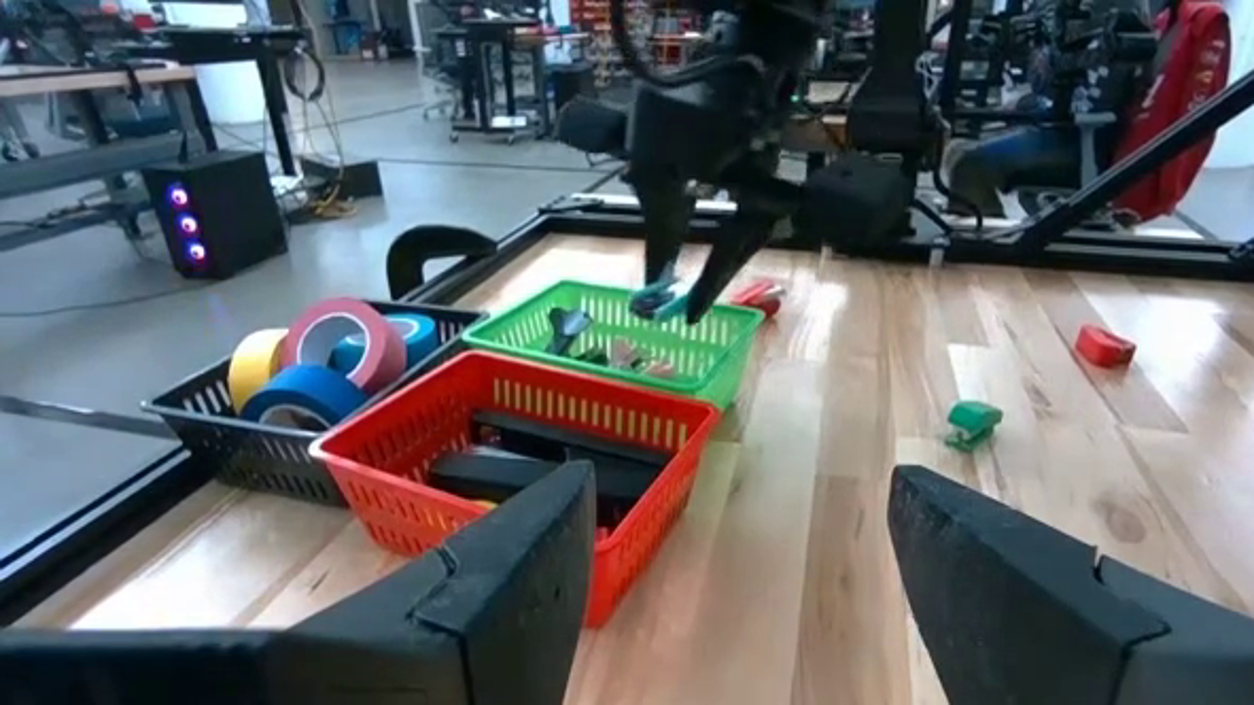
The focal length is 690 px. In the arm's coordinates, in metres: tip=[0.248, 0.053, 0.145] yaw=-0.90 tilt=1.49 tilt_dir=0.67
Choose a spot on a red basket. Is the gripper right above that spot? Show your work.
Red basket: pixel (457, 500)
Going straight down, the gripper lands: below the picture
Error right in the picture ≈ -0.098 m
Error up in the picture ≈ 0.132 m
Picture right, in the arm's axes = (cos(yaw), sin(yaw)) = (cos(-0.90), sin(-0.90)) = (0.622, -0.783)
Picture up, in the arm's axes = (-sin(yaw), cos(yaw)) = (0.783, 0.622)
Move = error right × picture right + error up × picture up = -0.098 × (0.622, -0.783) + 0.132 × (0.783, 0.622) = (0.042, 0.159) m
Target = tip + move = (0.248, 0.053) + (0.042, 0.159) = (0.290, 0.212) m
Distance to move = √(0.042² + 0.159²) = 0.164 m
Lined up (within 0.02 m)? 0.164 ≥ 0.02, so no
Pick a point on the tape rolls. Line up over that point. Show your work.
Tape rolls: pixel (319, 362)
Going straight down, the gripper lands: below the picture
Error right in the picture ≈ -0.213 m
Error up in the picture ≈ 0.255 m
Picture right, in the arm's axes = (cos(yaw), sin(yaw)) = (cos(-0.90), sin(-0.90)) = (0.622, -0.783)
Picture up, in the arm's axes = (-sin(yaw), cos(yaw)) = (0.783, 0.622)
Move = error right × picture right + error up × picture up = -0.213 × (0.622, -0.783) + 0.255 × (0.783, 0.622) = (0.067, 0.325) m
Target = tip + move = (0.248, 0.053) + (0.067, 0.325) = (0.315, 0.378) m
Distance to move = √(0.067² + 0.325²) = 0.332 m
Lined up to begin with (within 0.02 m)? 0.332 ≥ 0.02, so no
